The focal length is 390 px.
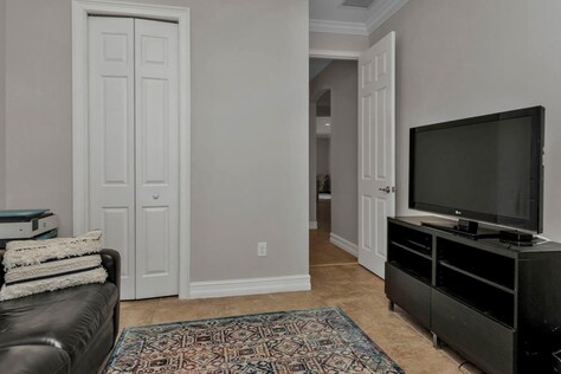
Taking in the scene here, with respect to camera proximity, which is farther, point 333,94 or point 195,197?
point 333,94

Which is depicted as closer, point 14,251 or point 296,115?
point 14,251

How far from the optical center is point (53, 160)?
3.27 meters

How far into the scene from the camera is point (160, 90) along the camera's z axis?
3.41 m

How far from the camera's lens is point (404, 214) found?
11.6 feet

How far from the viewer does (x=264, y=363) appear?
2.21 metres

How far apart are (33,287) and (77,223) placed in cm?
128

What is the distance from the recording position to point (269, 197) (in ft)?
11.6

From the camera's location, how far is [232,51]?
3.44m

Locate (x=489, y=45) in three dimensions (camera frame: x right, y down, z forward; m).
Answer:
(1.37, -0.93, 2.44)

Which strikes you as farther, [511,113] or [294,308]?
[294,308]

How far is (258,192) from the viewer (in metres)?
3.53

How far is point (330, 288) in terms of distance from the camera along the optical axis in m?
3.60

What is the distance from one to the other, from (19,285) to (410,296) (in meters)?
2.25

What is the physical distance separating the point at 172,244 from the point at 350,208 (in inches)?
99.8

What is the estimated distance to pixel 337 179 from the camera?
222 inches

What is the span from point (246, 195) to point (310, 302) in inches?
42.0

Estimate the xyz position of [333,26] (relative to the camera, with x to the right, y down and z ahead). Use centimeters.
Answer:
(59, -178, 427)

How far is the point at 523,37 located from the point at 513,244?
125cm

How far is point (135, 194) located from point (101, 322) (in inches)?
61.7

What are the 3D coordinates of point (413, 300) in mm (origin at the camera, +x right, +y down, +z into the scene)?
(898, 758, 2570)

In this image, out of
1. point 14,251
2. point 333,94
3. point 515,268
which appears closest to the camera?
point 515,268

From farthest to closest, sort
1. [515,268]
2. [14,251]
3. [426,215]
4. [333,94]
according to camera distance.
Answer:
[333,94] > [426,215] > [14,251] > [515,268]
